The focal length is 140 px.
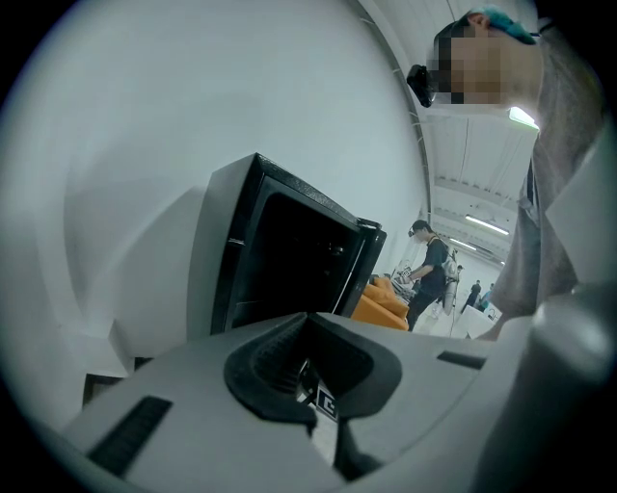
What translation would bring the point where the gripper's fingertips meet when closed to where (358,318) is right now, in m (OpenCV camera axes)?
(0.453, 0.638, 1.126)

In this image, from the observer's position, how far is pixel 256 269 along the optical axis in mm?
556

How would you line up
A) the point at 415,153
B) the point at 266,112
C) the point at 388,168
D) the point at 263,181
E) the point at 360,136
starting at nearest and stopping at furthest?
the point at 263,181 < the point at 266,112 < the point at 360,136 < the point at 388,168 < the point at 415,153

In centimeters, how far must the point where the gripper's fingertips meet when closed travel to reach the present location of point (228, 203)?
17.5

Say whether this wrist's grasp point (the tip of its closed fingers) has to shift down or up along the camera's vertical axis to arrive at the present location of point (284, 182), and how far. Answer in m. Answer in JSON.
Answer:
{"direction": "up", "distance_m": 0.137}

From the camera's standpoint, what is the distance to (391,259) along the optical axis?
7.760 feet

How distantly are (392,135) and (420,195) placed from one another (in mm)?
2096

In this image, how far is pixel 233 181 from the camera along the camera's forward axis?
7.12 inches

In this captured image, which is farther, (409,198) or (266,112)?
(409,198)

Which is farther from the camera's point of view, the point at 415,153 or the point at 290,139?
the point at 415,153

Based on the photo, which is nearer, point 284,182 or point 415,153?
point 284,182

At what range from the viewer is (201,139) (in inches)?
13.64

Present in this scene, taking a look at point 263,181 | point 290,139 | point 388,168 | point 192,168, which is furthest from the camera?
point 388,168

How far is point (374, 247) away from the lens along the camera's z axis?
1.305ft

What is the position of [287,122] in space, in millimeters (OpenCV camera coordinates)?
(-88, -514, 503)

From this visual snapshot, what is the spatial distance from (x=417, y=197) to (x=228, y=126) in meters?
3.140

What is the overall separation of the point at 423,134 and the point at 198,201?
2.564 meters

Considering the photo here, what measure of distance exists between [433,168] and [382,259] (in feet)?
6.710

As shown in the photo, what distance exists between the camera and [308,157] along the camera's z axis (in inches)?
25.05

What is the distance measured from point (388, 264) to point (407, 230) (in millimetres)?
860

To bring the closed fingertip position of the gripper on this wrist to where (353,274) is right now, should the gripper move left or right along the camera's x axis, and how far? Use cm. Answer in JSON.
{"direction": "right", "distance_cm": 12.6}

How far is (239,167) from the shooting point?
175 mm

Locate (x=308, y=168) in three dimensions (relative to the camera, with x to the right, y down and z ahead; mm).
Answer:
(1, -374, 659)

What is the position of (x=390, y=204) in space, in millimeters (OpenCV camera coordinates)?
(933, -456, 1496)

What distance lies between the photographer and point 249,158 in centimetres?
15.5

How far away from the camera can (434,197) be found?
10.010 feet

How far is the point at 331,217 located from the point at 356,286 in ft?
0.805
